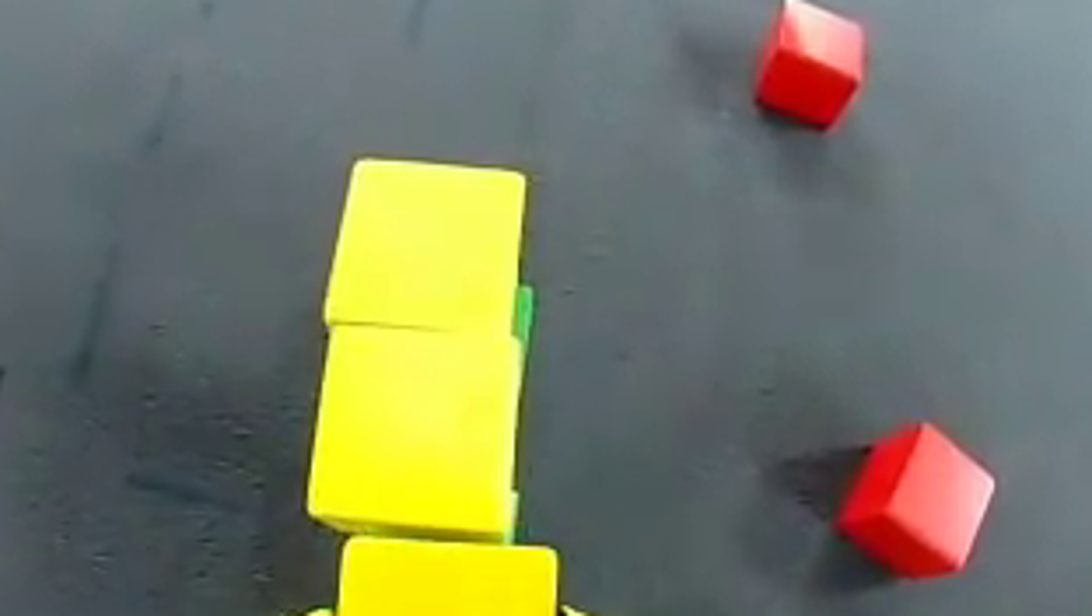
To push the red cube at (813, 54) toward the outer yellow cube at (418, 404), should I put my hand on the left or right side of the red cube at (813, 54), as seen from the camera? right
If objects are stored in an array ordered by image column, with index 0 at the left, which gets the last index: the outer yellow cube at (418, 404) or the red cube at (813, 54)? the red cube
